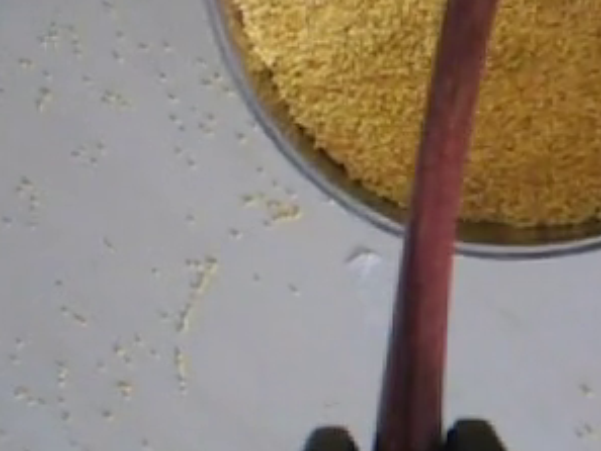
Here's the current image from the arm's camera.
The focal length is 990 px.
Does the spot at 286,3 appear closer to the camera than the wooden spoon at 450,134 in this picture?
No
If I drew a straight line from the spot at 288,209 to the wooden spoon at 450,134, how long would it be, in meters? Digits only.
0.181
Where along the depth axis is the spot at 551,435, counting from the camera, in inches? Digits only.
10.0
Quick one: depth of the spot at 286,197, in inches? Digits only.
11.4
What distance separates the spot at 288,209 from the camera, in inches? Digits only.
11.4
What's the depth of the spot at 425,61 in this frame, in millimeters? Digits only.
218
